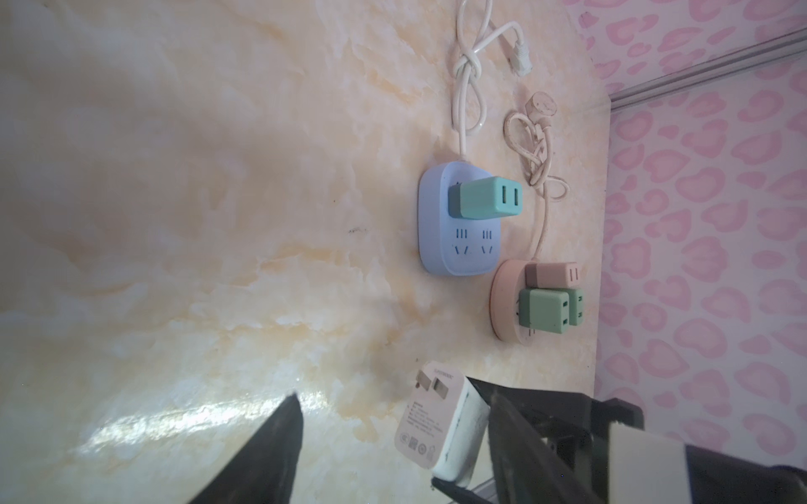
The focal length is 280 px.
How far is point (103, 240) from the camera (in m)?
0.13
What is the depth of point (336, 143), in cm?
20.6
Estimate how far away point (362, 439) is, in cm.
22.2
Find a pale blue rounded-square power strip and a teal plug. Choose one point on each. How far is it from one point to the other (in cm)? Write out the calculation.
Pale blue rounded-square power strip: at (458, 244), depth ≈ 25.2 cm
Teal plug: at (486, 198), depth ≈ 21.4 cm
Gap in the image plane ≈ 3.4 cm
Depth gap = 25.2 - 21.4 = 3.8 cm
Straight-line distance = sqrt(gap in the image plane^2 + depth gap^2) = sqrt(3.4^2 + 3.8^2) = 5.1 cm
